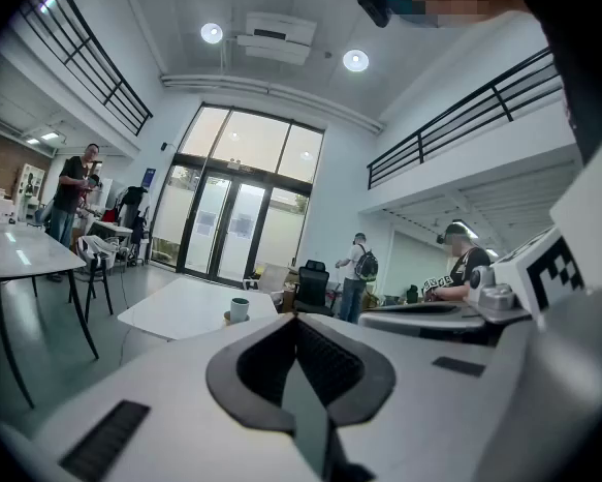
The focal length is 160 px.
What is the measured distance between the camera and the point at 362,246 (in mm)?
2433

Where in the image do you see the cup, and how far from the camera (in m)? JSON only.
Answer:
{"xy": [240, 309], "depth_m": 0.610}

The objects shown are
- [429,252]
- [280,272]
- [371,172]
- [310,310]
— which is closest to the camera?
[310,310]

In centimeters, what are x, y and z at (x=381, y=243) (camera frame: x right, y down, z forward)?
(207.4, 7.2, 377.8)

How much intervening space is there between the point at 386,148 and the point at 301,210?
104.52 inches

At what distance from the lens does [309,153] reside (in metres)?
3.73

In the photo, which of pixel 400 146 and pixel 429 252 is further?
pixel 429 252

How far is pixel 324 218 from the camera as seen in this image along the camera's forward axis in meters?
3.48

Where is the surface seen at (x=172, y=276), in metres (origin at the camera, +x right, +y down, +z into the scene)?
(-2.685, 0.770, 2.670)

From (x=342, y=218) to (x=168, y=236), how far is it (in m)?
4.12

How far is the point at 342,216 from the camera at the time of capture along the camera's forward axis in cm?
355.6

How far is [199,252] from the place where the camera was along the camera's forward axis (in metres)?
3.15

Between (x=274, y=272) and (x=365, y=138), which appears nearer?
(x=274, y=272)

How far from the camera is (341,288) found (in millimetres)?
3080

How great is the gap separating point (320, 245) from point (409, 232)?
110.32 inches

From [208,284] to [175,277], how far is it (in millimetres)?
2563

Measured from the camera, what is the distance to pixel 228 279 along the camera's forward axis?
3275mm

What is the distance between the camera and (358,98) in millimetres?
2886
